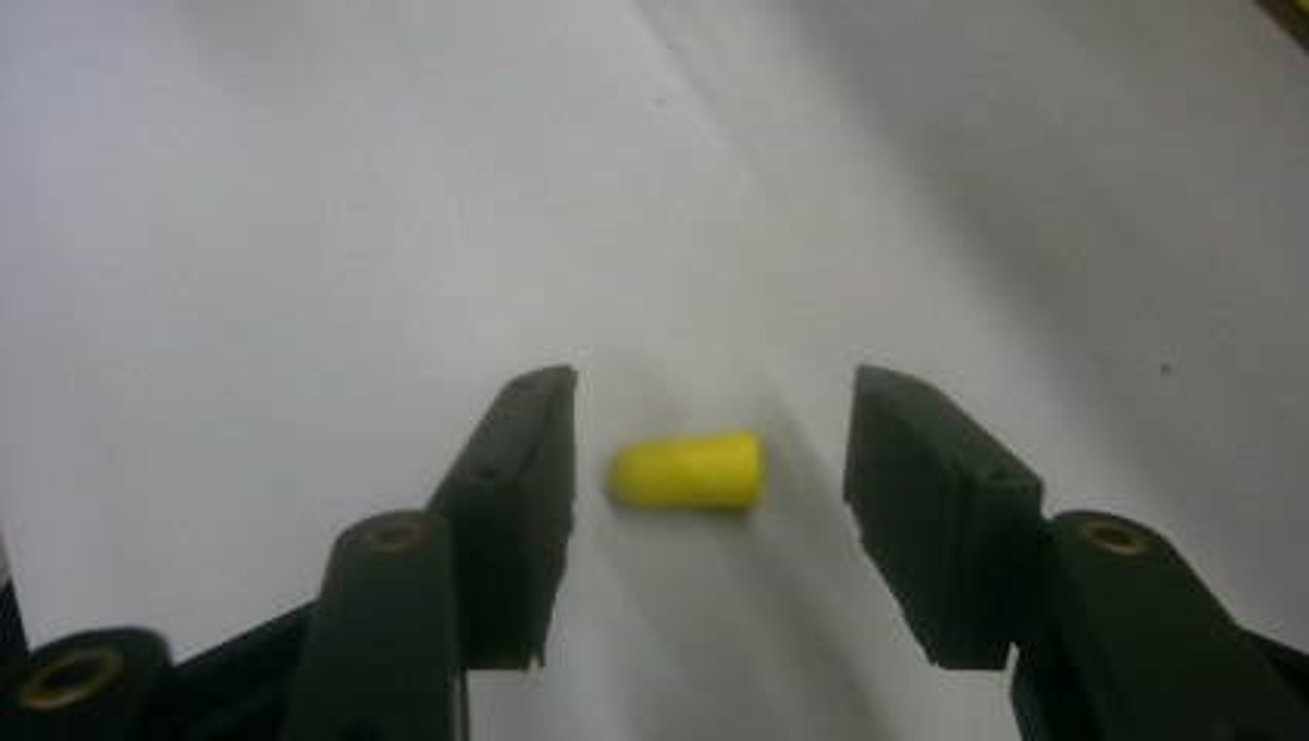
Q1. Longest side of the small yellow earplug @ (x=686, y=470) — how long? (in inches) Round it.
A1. 1

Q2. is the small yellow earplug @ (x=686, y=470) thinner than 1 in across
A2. yes

